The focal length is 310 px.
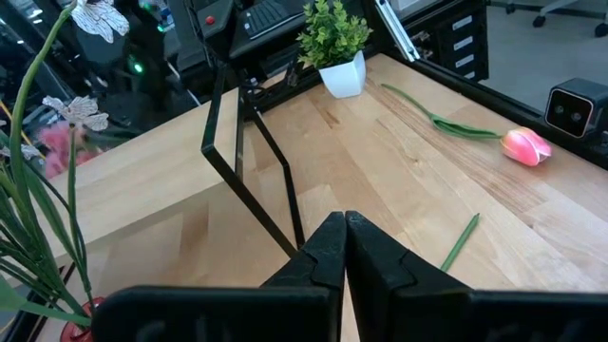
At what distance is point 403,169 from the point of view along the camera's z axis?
0.388 meters

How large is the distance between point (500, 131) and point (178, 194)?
0.369 m

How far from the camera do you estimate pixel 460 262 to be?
0.277m

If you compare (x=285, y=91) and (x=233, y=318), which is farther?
(x=285, y=91)

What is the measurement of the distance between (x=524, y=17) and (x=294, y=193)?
253.0 cm

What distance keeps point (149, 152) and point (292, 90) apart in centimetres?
37.4

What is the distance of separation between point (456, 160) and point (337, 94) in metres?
0.279

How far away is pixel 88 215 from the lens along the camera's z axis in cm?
30.0

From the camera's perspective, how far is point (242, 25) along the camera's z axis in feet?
3.308

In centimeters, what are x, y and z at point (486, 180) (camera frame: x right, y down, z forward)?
(19.3, 0.8, 32.8)

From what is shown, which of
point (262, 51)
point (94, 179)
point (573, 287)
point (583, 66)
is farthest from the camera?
point (583, 66)

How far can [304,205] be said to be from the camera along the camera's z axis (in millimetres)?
412

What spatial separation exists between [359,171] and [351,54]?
221mm

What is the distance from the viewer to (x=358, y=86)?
0.560 m

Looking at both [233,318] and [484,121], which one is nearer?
[233,318]

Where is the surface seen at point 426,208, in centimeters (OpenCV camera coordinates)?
(12.9, 3.7, 33.3)

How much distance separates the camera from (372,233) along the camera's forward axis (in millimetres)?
84

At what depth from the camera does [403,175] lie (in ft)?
1.251

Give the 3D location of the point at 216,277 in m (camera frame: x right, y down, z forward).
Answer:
(-0.112, 0.128, 0.379)

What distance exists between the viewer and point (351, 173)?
422mm

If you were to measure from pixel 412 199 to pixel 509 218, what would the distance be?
0.095m

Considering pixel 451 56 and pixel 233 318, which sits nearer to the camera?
pixel 233 318

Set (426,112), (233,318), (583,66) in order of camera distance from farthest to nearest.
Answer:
(583,66) → (426,112) → (233,318)
